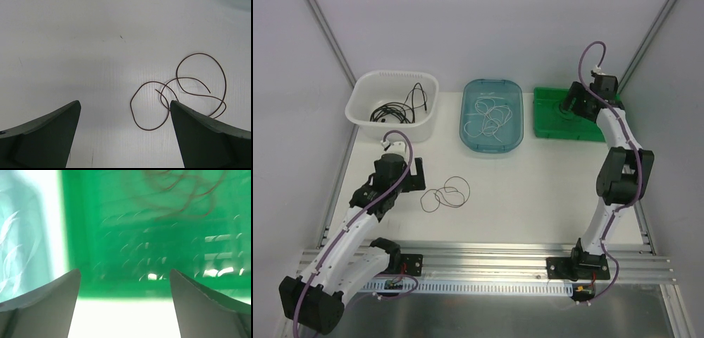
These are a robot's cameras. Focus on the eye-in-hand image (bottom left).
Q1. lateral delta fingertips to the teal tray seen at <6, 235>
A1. Left: 26.3 centimetres

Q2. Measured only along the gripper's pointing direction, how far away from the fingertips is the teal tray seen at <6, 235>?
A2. 20.2 centimetres

